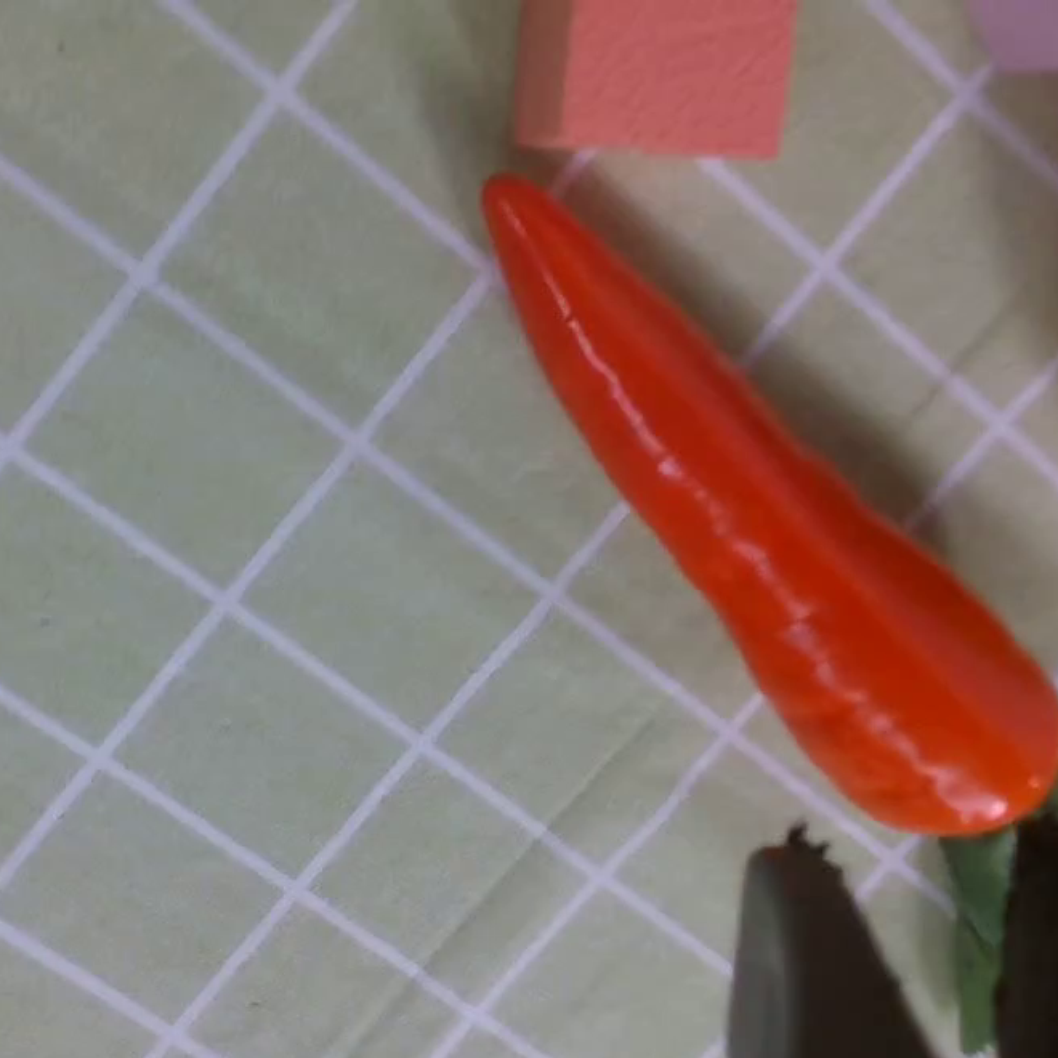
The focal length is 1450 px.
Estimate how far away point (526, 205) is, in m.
0.245
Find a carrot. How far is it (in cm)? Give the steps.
Location: (773, 529)
Edges: (510, 295), (1028, 813)
Size in pixels = sqrt((1028 - 510)^2 + (813 - 295)^2) = 733 px
True size: about 12.8 cm
Distance from the camera = focal length * true size / size in pixels = 1450 * 12.8 / 733 = 25.3 cm
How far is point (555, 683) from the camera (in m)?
0.287
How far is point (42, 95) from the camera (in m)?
0.249
